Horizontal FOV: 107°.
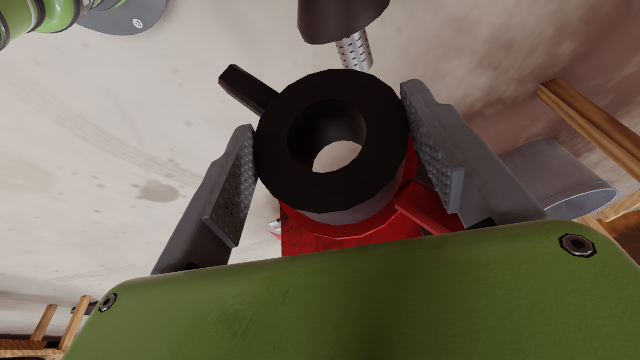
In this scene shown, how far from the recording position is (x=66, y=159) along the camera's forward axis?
1205 mm

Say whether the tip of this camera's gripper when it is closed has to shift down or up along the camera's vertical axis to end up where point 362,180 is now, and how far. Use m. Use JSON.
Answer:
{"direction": "down", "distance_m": 0.037}

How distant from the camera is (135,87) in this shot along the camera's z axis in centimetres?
96.5

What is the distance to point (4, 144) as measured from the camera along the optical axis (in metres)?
1.096

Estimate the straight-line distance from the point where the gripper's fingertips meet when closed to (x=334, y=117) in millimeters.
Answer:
10

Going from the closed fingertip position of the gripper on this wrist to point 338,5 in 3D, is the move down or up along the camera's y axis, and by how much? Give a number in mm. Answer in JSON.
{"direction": "up", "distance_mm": 119}

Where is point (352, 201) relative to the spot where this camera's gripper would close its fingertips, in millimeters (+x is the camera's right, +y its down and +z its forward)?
(12, 46, -31)

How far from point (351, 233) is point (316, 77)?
9.5 cm

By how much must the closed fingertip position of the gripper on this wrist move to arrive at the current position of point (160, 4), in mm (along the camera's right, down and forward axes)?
(-490, -499, 590)

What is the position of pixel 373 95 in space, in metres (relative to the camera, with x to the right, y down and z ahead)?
(0.028, -0.044, 0.125)

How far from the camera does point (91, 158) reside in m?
1.219

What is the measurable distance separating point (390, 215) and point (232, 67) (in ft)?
0.464

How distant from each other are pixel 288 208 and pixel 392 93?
0.314ft

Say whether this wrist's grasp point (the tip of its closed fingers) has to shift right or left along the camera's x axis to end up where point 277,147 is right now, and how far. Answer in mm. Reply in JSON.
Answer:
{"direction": "left", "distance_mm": 26}

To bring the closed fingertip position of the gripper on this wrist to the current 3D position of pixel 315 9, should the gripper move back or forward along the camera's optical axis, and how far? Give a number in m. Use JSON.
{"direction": "forward", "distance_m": 0.080}

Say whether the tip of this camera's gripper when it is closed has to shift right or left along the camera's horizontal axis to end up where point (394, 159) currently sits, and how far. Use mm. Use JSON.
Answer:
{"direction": "right", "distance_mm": 32}

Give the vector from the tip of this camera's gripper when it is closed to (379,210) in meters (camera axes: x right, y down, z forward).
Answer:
(0.033, 0.055, 0.005)

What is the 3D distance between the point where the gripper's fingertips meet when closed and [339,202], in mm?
56

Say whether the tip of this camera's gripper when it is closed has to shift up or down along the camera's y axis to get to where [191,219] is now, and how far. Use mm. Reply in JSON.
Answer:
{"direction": "down", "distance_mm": 51}

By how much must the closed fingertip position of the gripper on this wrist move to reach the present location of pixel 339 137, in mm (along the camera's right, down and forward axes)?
(11, 6, 32)
